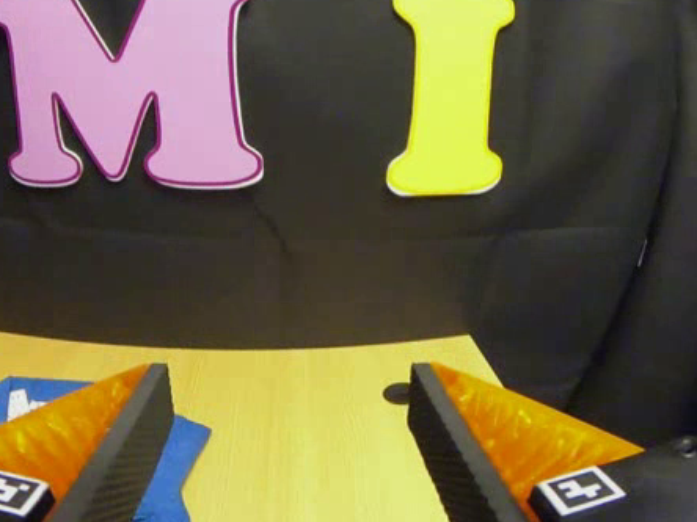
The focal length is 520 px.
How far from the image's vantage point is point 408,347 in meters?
0.80

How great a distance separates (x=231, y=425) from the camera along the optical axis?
1.991 feet

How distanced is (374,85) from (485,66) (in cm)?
15.6

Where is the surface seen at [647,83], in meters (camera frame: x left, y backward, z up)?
(-0.486, -0.647, 0.279)

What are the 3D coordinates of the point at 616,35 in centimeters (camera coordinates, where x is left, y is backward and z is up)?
(-41.9, -60.7, 35.0)

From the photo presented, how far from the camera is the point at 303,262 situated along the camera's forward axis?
0.69 meters

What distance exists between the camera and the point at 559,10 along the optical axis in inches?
22.92

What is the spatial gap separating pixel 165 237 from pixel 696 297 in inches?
32.05

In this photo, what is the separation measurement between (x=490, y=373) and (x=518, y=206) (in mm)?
284

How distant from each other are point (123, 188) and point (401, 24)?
433 mm

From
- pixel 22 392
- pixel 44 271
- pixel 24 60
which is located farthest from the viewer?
pixel 44 271

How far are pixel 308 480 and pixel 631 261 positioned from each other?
638 mm

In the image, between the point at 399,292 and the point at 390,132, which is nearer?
the point at 390,132

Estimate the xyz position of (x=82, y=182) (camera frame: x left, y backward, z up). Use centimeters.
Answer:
(35.0, -58.9, 10.5)

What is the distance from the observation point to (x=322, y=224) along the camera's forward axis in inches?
26.18

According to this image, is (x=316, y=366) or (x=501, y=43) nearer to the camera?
(x=501, y=43)

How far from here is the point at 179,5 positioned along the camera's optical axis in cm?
49.0

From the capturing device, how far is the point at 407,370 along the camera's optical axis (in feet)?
2.43

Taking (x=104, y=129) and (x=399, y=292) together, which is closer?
(x=104, y=129)

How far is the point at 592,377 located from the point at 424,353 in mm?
362

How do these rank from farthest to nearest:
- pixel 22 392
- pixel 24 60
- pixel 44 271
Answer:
1. pixel 44 271
2. pixel 22 392
3. pixel 24 60

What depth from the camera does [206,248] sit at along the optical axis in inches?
26.15

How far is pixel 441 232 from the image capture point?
0.71 meters
